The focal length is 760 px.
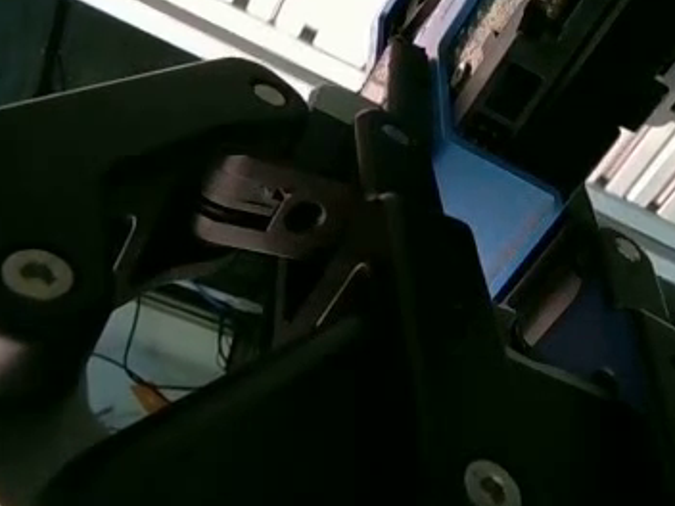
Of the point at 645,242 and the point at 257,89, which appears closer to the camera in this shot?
the point at 257,89

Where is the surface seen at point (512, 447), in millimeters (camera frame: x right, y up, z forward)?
(17, -19, 74)

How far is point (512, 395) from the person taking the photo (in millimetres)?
80

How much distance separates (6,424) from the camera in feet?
0.244

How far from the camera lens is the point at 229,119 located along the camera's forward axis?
0.341 feet

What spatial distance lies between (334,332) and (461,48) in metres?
0.087

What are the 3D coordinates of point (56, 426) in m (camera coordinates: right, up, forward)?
(-0.026, -0.016, 0.076)

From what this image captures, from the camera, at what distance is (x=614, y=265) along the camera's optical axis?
120 mm

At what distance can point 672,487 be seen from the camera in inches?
3.10

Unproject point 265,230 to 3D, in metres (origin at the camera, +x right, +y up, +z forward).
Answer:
(-0.010, 0.003, 0.112)

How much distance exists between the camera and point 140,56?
1290 mm

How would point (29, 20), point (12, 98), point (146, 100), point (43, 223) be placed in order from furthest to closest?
point (12, 98) > point (29, 20) > point (146, 100) > point (43, 223)

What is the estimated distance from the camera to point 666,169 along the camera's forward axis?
0.443 m

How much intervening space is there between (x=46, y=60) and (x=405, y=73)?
3.801ft

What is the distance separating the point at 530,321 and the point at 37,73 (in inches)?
53.53

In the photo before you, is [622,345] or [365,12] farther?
[365,12]

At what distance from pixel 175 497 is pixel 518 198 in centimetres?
8.9

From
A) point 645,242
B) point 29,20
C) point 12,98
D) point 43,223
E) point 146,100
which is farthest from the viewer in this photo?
point 12,98

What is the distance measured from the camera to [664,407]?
0.089 meters

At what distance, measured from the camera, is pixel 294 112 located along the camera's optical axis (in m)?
0.113

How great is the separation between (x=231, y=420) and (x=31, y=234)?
0.028 meters

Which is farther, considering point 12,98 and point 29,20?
point 12,98
